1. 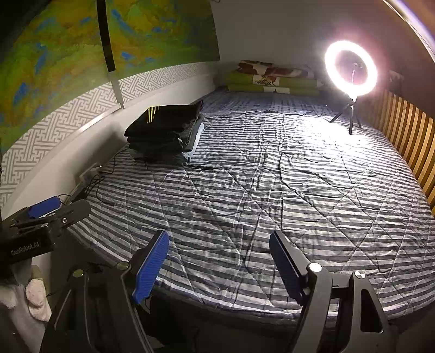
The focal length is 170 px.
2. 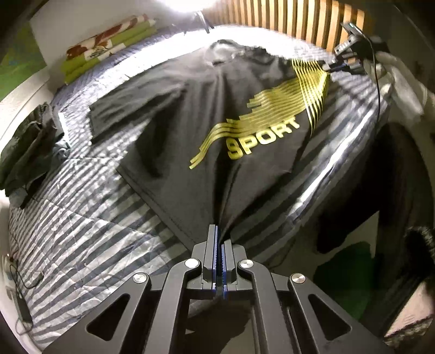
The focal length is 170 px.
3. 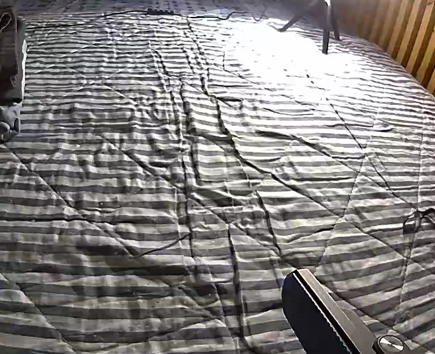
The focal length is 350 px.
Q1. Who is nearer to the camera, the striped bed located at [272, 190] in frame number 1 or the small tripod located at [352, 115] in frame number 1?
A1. The striped bed.

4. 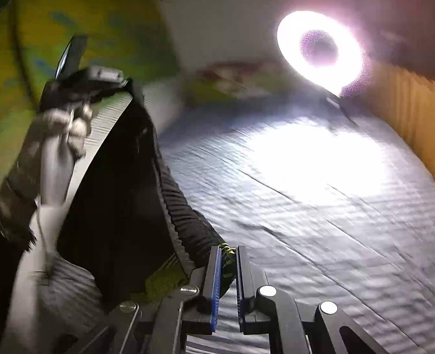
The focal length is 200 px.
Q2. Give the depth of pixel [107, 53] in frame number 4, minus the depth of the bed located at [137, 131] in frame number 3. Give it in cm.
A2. 50.0 cm.

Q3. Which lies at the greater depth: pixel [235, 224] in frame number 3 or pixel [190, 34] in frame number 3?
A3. Pixel [190, 34] in frame number 3.

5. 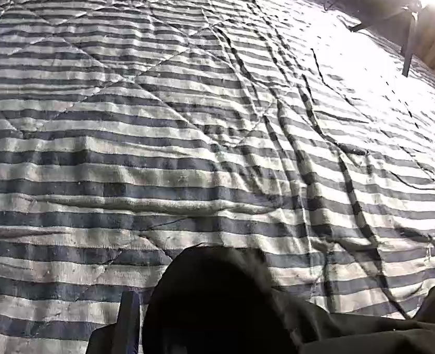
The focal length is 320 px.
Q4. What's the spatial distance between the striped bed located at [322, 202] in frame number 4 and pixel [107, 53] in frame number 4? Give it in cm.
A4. ~143.0 cm.

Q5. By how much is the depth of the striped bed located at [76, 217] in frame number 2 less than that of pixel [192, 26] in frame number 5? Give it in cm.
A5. 17.3 cm.

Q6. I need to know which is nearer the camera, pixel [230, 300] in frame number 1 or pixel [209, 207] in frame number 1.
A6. Pixel [230, 300] in frame number 1.

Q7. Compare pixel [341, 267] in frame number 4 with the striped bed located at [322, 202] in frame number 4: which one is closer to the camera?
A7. Pixel [341, 267] in frame number 4.

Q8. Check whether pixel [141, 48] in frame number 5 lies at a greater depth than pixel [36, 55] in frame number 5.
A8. Yes.

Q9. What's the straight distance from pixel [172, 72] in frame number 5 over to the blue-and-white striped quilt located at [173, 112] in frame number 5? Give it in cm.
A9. ~5.8 cm.

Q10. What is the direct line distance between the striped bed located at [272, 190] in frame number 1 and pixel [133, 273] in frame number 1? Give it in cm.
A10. ~39.0 cm.

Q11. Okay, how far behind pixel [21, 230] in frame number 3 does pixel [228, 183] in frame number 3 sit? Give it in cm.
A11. ~11.1 cm.

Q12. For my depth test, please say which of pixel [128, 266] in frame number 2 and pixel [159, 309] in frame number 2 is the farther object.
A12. Pixel [128, 266] in frame number 2.

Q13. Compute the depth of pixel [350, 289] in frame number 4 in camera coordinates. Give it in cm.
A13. ~21.5 cm.

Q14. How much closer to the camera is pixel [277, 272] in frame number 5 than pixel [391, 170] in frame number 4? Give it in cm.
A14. 15.8 cm.

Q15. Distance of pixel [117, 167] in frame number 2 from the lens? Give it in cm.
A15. ~21.9 cm.

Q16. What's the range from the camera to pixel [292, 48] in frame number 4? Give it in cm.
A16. ~57.5 cm.

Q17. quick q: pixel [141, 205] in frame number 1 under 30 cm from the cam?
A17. No.

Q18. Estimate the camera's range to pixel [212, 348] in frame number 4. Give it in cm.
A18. ~21.7 cm.

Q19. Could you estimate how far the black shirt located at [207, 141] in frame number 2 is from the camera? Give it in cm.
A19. ~19.2 cm.

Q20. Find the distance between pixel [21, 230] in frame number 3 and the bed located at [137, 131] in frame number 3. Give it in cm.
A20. ~21.2 cm.

